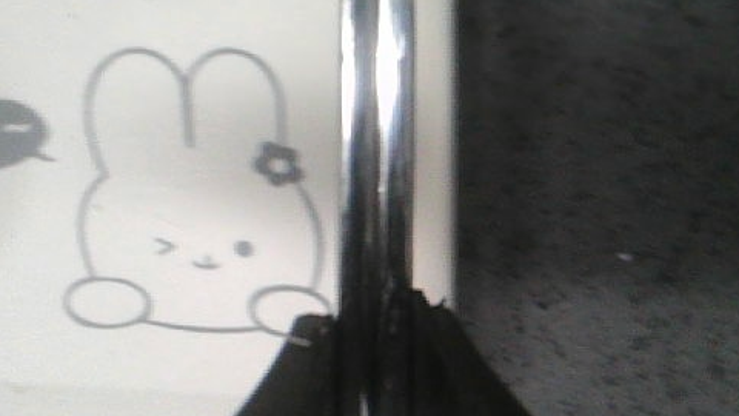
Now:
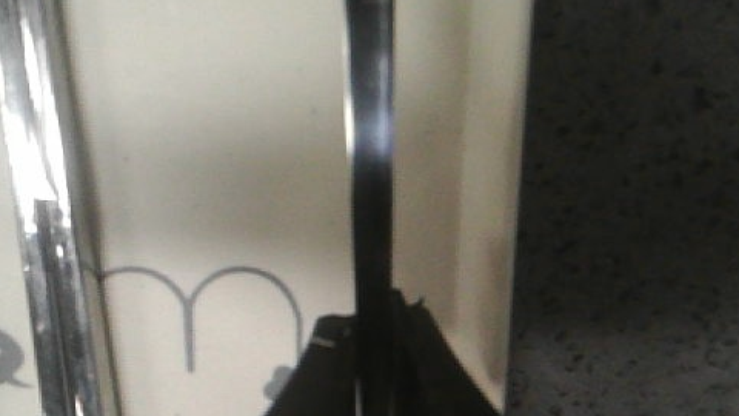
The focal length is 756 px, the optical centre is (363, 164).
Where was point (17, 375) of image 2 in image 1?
[44, 149]
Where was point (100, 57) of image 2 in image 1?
out of view
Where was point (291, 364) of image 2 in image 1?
[276, 139]
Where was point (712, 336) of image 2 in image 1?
[647, 112]
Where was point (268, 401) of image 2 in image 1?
[256, 175]
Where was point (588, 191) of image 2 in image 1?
out of view
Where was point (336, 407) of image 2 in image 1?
on the gripper
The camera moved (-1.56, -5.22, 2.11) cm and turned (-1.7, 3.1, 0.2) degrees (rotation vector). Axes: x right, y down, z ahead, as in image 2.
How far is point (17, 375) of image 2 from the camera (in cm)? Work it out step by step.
Same point in image 1: (44, 149)
Lens distortion: small
With the camera's turn undone = (44, 149) rotated by (1.7, -3.1, -0.2) degrees = (-6, 127)
Disparity in y = 127 - 375 = -248 px
Pixels from centre = 127 - 164 = -37 px
Depth = (focal length × move down - pixels from centre × move ahead) / disparity = (756 × (-5.22) - (-37) × 2.11) / (-248) = (-3946.32 - (-78.07)) / (-248) = -3868.25 / (-248) = 15.6 cm
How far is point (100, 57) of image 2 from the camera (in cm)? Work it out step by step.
Same point in image 1: out of view, so can't triangulate
Estimated depth ≈ 14.0 cm
